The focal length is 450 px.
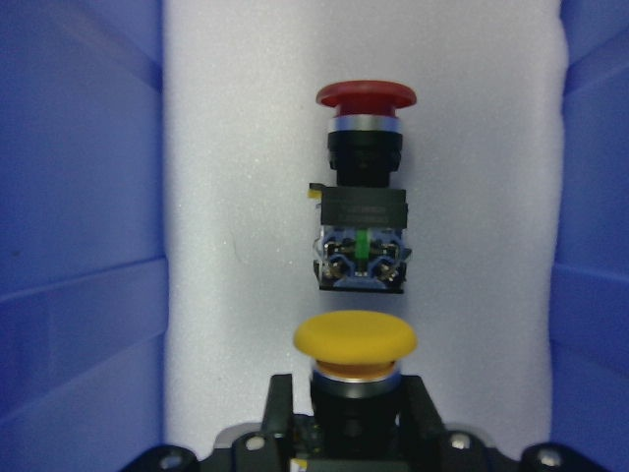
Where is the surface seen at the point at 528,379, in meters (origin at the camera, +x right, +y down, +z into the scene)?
(0.100, 0.069, 0.216)

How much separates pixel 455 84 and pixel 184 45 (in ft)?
0.431

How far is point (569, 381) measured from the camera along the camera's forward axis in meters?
0.197

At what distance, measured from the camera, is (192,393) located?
22.6 centimetres

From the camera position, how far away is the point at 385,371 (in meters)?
0.140

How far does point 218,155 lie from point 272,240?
0.049m

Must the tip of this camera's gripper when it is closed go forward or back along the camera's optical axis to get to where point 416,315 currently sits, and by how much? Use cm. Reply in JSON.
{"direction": "forward", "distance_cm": 6.0}

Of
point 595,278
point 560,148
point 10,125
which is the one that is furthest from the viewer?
point 560,148

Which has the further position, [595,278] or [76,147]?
[595,278]

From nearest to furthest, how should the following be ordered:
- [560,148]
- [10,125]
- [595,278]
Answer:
[10,125] < [595,278] < [560,148]

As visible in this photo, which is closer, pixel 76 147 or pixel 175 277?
pixel 76 147

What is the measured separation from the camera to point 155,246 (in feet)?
0.711

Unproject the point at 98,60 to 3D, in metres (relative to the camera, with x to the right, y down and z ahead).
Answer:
(-0.080, -0.064, 0.165)

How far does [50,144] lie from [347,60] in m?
0.138

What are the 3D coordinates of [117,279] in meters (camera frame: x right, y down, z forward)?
(-0.070, 0.016, 0.159)

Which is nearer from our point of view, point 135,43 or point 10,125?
point 10,125

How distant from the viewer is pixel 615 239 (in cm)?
16.9

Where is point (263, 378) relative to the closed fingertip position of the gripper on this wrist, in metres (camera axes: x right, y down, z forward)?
(-0.039, 0.012, 0.063)

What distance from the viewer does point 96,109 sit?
17.0cm

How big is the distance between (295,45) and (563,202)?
5.66 inches

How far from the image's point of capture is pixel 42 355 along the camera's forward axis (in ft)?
0.408

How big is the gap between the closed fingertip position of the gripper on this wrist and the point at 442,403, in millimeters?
80

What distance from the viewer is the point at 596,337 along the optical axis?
0.581 feet

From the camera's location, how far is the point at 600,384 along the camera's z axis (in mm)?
175

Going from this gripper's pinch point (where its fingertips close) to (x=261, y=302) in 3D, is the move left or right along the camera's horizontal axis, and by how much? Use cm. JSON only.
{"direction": "left", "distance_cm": 4.0}

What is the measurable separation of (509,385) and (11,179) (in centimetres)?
21.6

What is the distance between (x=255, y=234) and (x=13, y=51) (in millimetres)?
122
